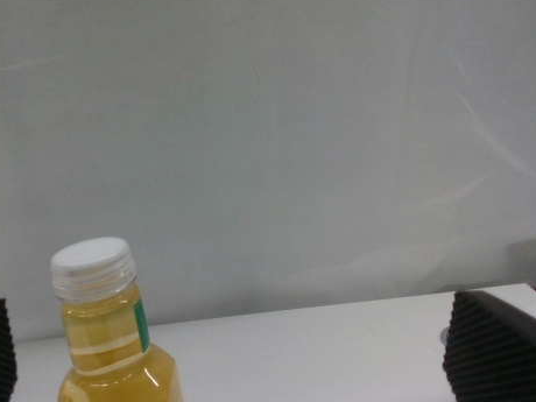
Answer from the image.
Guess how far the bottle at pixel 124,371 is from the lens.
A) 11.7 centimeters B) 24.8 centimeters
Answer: B
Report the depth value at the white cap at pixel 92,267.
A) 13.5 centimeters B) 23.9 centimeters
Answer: B
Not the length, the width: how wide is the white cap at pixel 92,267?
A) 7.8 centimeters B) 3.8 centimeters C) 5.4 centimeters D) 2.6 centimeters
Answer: B
